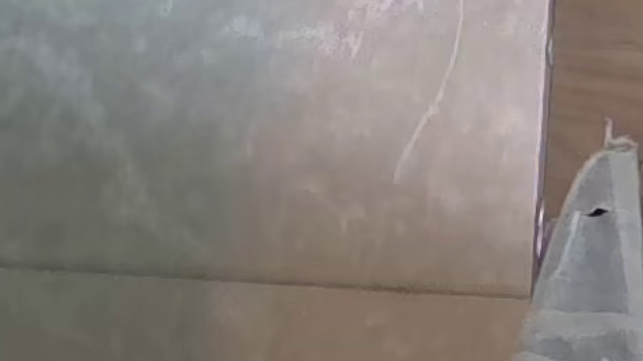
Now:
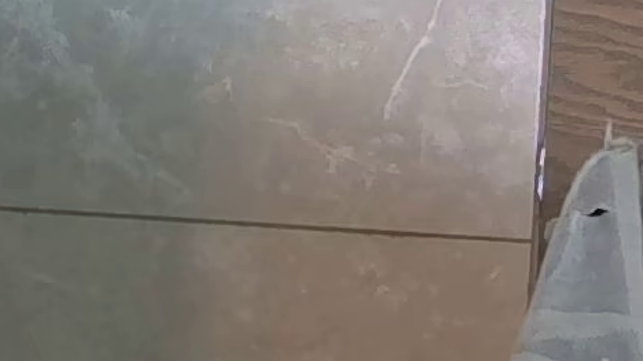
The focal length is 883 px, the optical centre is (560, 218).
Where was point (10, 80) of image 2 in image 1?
[48, 146]
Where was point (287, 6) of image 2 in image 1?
[308, 79]
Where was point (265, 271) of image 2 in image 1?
[279, 324]
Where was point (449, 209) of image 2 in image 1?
[454, 266]
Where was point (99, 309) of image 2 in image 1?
out of view
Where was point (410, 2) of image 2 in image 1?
[420, 76]
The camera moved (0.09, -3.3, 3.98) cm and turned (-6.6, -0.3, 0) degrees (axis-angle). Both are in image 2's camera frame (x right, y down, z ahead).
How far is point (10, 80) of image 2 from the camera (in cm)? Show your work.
In image 1: (48, 146)
Lens distortion: too large to triangulate
Depth ≈ 59.9 cm
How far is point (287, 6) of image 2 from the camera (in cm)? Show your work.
In image 1: (308, 79)
Lens distortion: small
With the camera's turn undone = (308, 79) rotated by (6.6, 0.3, 0) degrees = (307, -27)
Parallax in y = -27 - 6 = -33 px
Pixels from centre = -27 - 218 = -245 px
Depth = (focal length * move down - pixels from centre * move ahead) / parallax = (883 * (-3.3) - (-245) * 3.98) / (-33) = (-2913.9 - (-975.1)) / (-33) = -1938.8 / (-33) = 58.8 cm
